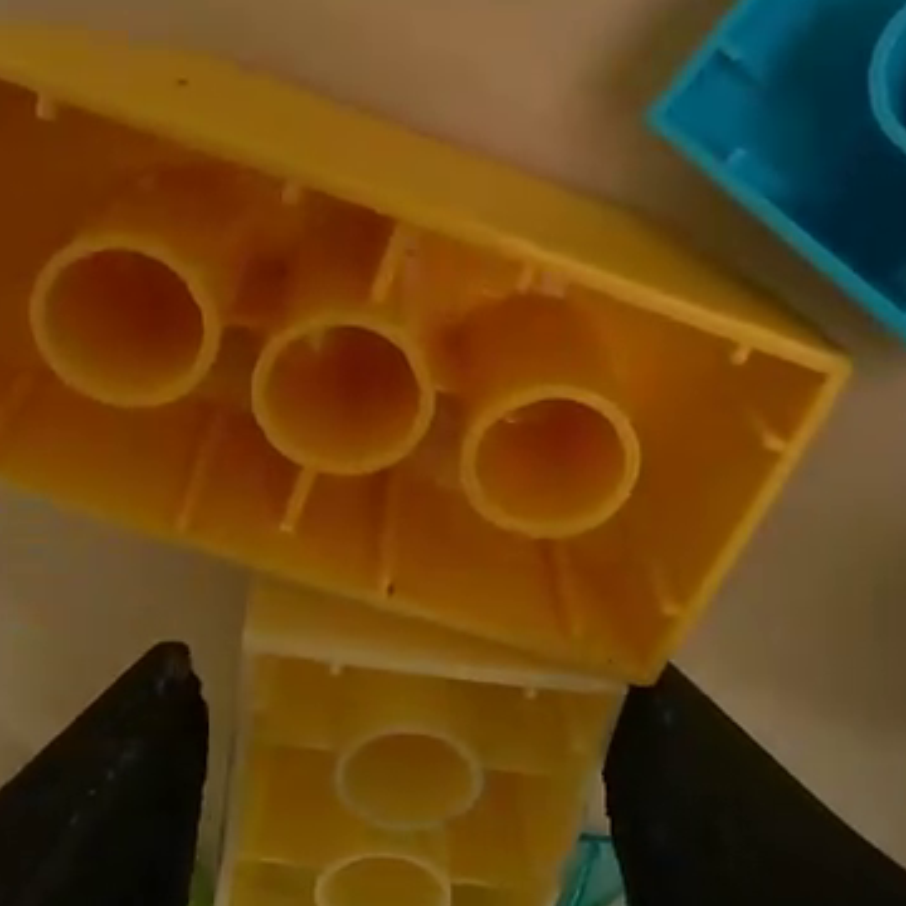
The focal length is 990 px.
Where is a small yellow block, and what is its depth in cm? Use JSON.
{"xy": [288, 836], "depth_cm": 8.9}
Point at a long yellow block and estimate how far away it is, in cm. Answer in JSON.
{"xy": [323, 152], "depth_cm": 6.7}
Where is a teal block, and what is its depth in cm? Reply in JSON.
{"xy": [824, 31], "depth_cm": 7.2}
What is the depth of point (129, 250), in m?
0.074
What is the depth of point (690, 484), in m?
0.075
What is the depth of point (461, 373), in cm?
7.4
